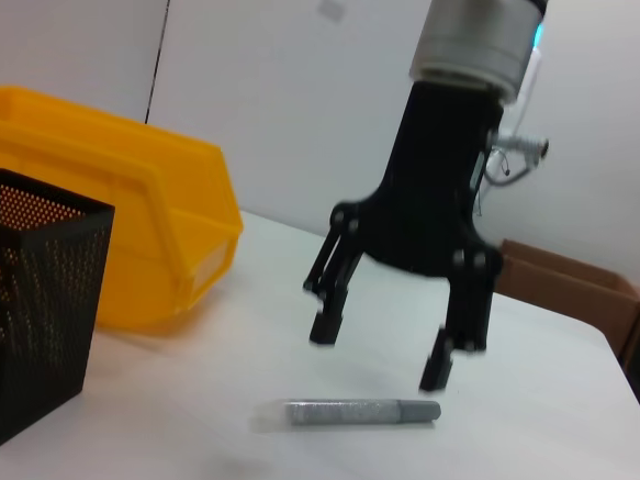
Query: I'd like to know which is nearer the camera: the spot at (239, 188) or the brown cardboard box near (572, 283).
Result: the spot at (239, 188)
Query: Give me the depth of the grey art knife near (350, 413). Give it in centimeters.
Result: 41.2 cm
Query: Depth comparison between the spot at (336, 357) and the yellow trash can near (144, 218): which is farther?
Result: the spot at (336, 357)
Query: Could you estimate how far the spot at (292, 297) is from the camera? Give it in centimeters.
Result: 59.9 cm
